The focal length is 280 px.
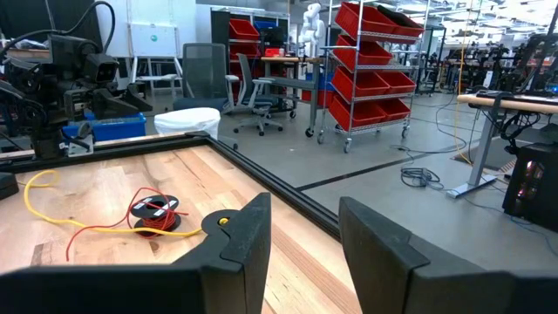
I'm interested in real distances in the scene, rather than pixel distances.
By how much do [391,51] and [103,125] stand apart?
10.254 ft

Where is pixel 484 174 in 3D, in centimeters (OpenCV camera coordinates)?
(188.2, 14.7, 257.5)

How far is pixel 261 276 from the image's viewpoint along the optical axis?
0.271 feet

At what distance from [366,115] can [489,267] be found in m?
2.104

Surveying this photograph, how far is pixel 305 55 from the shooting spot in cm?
341.7

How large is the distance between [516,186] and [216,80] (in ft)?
9.138

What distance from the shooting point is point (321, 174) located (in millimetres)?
2592

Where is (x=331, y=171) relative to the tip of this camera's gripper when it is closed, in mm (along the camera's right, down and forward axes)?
(473, 98, 2532)

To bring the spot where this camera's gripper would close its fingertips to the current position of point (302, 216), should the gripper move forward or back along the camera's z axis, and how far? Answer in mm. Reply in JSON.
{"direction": "forward", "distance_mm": 358}

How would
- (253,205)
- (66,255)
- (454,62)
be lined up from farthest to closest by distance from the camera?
(454,62), (66,255), (253,205)

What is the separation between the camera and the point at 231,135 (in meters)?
3.690

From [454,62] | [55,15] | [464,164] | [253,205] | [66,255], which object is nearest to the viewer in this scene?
[253,205]

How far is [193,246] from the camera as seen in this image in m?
0.387

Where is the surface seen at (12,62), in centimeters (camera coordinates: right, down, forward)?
(-53.3, -19.2, 55.8)

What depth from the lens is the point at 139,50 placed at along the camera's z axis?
3.865 meters

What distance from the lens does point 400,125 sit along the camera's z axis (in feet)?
14.047

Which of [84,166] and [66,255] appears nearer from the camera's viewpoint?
[66,255]

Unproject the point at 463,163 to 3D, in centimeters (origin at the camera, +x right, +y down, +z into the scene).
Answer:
(190.2, 4.8, 290.4)

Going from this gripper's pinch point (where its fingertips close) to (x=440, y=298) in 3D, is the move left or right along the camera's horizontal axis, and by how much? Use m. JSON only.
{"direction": "right", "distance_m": 0.019}

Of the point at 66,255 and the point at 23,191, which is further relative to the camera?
the point at 23,191

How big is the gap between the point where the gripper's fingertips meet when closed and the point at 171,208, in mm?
356

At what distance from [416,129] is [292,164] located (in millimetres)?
2345

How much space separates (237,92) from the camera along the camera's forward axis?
12.252 ft

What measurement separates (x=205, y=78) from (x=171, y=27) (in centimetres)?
154.1

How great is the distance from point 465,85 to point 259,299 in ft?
20.592

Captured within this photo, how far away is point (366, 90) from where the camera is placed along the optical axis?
10.080 ft
